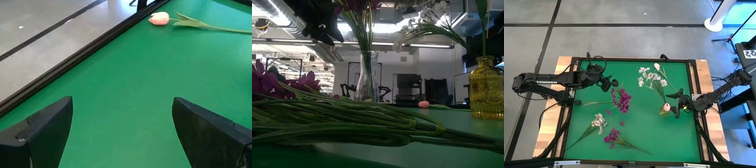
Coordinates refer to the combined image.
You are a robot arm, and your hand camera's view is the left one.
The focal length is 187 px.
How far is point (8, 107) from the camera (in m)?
0.375
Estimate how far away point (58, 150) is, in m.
0.086
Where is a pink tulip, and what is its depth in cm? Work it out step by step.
Pixel: (159, 19)
Endpoints: (149, 18), (169, 18)
Apparent span = 169 - 149 = 20 px
Physical span ≈ 5.1 cm
Depth = focal length * physical span / apparent span = 187 * 5.1 / 20 = 47.7 cm
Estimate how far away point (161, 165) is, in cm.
30.1
